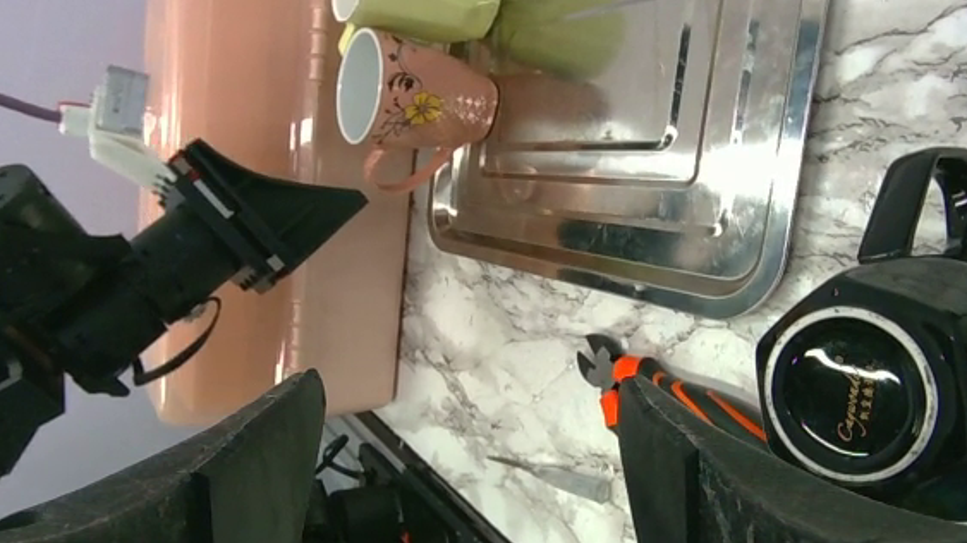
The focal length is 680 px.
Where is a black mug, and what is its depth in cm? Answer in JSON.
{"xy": [897, 377], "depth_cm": 16.7}
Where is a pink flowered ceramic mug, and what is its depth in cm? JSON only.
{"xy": [406, 97], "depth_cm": 47.3}
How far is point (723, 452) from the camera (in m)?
0.095
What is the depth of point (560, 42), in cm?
45.7
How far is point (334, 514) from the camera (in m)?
0.604
